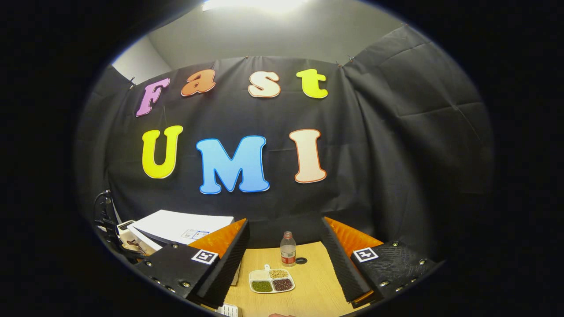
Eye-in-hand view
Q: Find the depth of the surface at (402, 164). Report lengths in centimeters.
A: 50.9
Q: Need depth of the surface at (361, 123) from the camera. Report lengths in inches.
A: 28.0
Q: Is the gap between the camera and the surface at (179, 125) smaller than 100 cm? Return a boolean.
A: True
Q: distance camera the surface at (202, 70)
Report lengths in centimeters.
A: 61.1
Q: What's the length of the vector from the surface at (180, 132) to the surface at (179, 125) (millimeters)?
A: 49
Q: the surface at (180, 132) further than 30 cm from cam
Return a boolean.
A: True
